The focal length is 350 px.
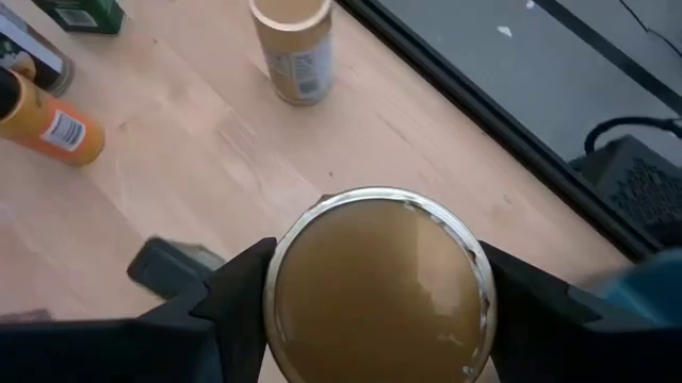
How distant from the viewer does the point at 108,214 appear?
0.309 metres

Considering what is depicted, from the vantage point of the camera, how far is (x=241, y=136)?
32.9 cm

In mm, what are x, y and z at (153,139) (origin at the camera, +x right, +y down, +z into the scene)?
(-180, -50, 326)

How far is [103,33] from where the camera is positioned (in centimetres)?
34.8

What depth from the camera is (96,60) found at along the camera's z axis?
0.343 m

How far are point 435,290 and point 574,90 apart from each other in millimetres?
1501

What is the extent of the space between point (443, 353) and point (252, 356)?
0.142ft

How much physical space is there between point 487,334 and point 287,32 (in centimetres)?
21.9

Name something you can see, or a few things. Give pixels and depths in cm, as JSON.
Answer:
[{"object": "round tan container", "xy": [375, 279], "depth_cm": 8.2}]

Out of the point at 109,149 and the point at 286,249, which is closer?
the point at 286,249

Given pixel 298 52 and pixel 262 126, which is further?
pixel 262 126

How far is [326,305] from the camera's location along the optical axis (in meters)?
0.081

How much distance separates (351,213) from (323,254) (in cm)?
1.2

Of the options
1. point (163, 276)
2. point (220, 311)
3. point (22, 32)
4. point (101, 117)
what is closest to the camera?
point (220, 311)

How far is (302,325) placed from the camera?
81mm

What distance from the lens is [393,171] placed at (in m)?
0.325

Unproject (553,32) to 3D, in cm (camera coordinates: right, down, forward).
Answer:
(81.2, -62.1, 131.9)

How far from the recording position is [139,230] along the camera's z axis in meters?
0.307
